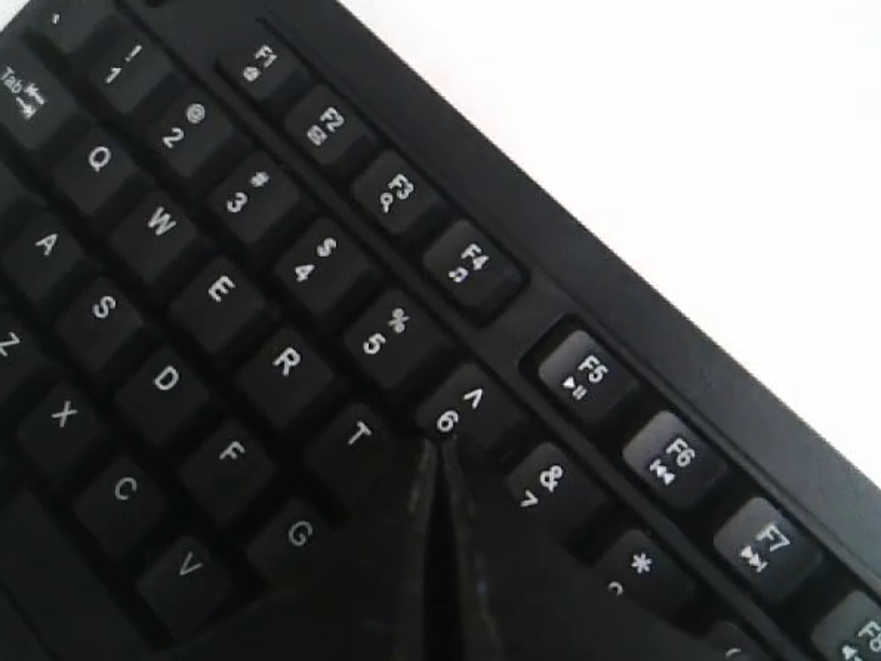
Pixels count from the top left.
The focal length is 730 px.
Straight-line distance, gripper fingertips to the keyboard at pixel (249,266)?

6.0 cm

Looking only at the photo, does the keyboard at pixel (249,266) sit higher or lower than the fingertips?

higher

